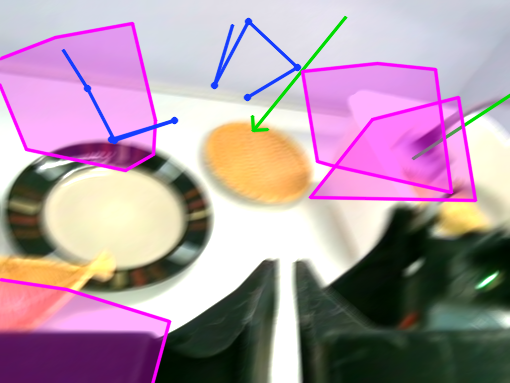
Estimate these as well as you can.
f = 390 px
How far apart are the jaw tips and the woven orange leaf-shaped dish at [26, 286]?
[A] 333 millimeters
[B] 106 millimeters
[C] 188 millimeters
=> [A]
